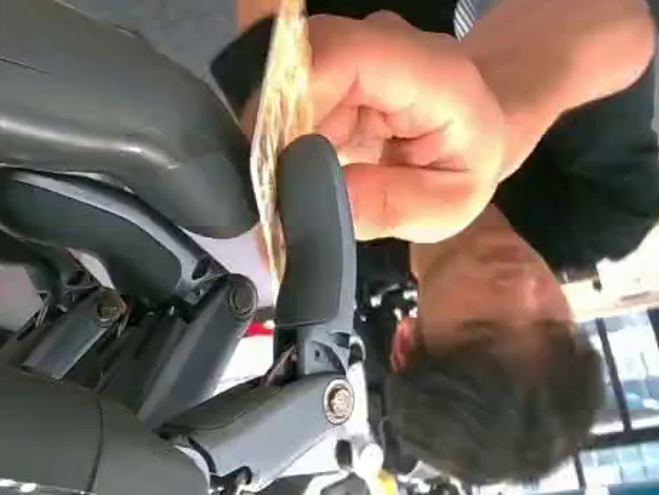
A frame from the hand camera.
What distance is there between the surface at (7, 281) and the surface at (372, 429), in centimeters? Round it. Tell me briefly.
The distance separating the surface at (7, 281) and the surface at (372, 429) is roughly 120 centimeters.
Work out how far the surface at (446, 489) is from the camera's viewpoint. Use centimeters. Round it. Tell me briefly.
The estimated depth of the surface at (446, 489) from the camera is 216 centimeters.
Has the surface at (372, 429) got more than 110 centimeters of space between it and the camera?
yes
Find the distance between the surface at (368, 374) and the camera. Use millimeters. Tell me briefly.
Along the camera's viewing axis, the surface at (368, 374) is 2034 millimeters out.
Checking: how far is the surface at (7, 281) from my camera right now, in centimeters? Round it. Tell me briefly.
Along the camera's viewing axis, the surface at (7, 281) is 124 centimeters out.
